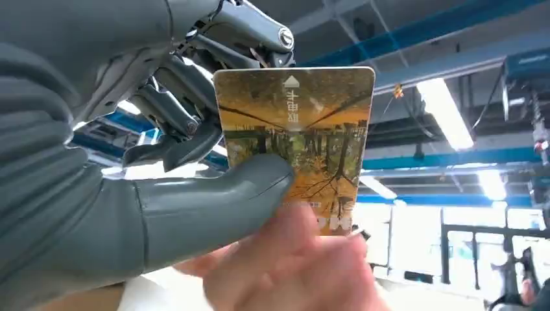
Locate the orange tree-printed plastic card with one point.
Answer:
[295,142]

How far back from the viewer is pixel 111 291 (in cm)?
78.4
